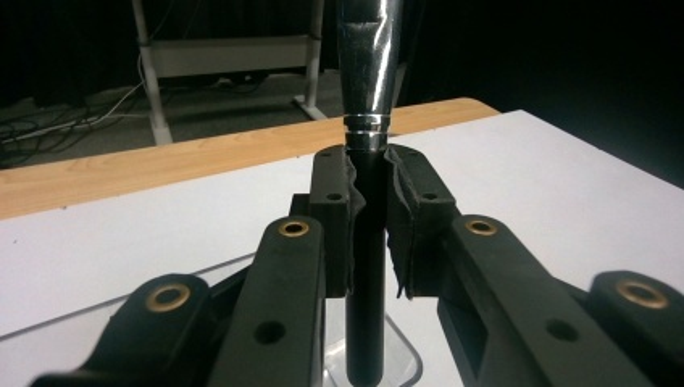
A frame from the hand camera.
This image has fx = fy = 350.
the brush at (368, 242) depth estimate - 98 millimetres
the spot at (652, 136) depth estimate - 635 millimetres
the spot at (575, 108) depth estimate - 776 millimetres
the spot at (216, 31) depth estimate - 1572 millimetres
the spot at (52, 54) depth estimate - 1390 millimetres
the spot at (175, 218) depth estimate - 270 millimetres
